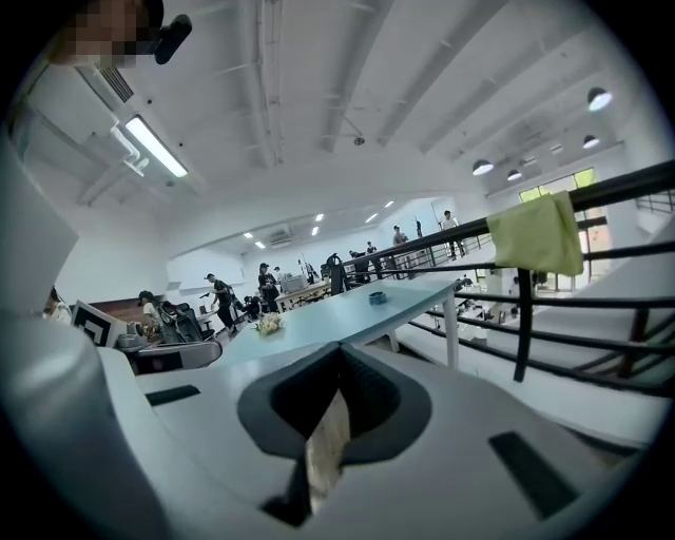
I want to know how far the point at 197,239 is from the camera. [meters]
About 2.56 meters.
depth check: the point at 406,352 beyond the point at 325,244?
No.
Checking: how far is the point at 427,176 from my camera right now (meters)?
About 3.91 meters.
Where along the depth axis is the point at 457,196, counting from the camera (meters)?
About 4.17 meters.
How far does the camera sit from the point at 452,329 (meters)?
About 0.72 meters.
